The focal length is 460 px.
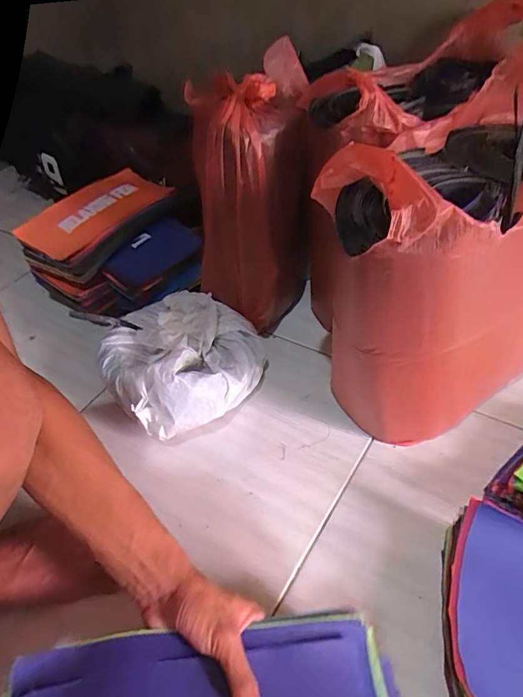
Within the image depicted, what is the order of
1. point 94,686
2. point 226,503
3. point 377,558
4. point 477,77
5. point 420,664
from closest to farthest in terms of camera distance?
point 94,686 < point 420,664 < point 377,558 < point 226,503 < point 477,77

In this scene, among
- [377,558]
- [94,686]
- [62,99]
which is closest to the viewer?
[94,686]

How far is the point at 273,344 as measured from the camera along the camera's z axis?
792 millimetres

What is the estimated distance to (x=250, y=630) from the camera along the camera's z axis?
40.6cm

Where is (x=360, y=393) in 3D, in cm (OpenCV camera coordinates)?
(12.0, 5.5, 56.1)

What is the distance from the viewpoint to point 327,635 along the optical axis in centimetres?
40.6

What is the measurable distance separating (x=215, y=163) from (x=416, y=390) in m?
0.399

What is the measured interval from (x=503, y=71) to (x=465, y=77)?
0.204 metres

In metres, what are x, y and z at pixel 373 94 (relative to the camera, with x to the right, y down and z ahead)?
(0.123, -0.280, 0.511)

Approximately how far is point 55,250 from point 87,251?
0.173 ft

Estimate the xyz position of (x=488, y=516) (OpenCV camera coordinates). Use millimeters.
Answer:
(233, 172, 477)

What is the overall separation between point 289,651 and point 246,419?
1.058 ft

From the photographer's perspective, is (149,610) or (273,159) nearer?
(149,610)

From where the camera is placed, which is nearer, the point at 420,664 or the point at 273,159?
the point at 420,664

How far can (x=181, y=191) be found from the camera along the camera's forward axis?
0.930 metres

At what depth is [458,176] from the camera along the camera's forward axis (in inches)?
17.90

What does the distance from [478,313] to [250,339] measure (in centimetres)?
35.0

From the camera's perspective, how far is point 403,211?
0.348m

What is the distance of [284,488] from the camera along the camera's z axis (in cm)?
59.3

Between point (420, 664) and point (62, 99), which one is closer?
point (420, 664)

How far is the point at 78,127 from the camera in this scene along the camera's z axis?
1.110 meters

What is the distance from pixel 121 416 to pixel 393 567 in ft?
1.368

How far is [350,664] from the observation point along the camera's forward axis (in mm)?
392
